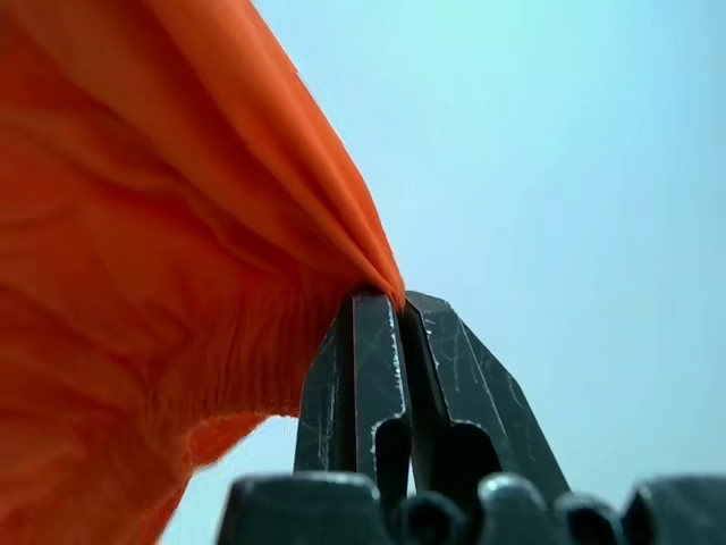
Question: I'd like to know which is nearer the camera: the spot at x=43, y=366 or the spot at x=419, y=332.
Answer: The spot at x=419, y=332

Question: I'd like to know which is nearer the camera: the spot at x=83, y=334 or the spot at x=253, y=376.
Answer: The spot at x=253, y=376

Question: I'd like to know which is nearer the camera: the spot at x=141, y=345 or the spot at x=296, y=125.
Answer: The spot at x=296, y=125

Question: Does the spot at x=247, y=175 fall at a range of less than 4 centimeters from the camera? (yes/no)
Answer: No

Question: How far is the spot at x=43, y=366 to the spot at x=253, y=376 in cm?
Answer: About 7.3 centimeters

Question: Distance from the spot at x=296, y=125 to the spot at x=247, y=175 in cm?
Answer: About 1.9 centimeters

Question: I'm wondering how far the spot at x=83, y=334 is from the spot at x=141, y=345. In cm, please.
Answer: About 1.9 centimeters

